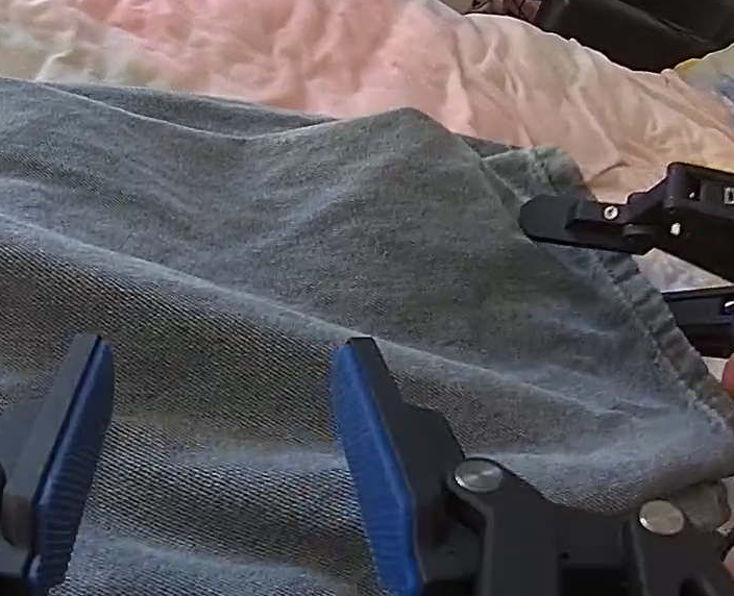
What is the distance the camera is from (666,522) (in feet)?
0.261

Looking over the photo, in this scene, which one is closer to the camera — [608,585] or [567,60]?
[608,585]

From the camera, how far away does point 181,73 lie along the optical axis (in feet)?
1.225

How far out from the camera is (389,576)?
81 millimetres

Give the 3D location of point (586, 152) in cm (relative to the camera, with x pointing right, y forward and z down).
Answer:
(19.3, 52.1, -11.6)

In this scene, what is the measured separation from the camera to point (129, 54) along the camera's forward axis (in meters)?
0.363

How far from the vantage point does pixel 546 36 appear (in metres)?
0.669

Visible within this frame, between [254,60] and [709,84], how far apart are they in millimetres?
875

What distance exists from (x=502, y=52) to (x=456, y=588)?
1.876 ft

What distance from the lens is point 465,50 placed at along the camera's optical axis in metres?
0.539

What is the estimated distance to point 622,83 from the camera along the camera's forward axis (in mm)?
661

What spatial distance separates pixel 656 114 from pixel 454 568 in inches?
27.47

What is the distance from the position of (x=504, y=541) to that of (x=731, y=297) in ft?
0.801

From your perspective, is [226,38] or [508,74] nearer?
[226,38]

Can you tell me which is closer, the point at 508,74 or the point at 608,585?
the point at 608,585

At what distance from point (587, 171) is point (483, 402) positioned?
0.369 meters

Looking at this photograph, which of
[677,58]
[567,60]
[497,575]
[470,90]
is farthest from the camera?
[677,58]

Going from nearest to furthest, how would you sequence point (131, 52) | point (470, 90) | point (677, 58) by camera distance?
point (131, 52)
point (470, 90)
point (677, 58)

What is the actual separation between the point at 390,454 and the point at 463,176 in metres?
0.189

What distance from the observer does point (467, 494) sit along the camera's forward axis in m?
0.082

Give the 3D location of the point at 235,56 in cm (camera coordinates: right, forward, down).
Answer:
(-8.7, 40.7, -16.4)

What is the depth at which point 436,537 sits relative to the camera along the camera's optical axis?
0.079 metres

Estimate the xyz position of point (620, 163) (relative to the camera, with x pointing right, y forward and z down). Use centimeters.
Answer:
(23.6, 54.5, -11.1)
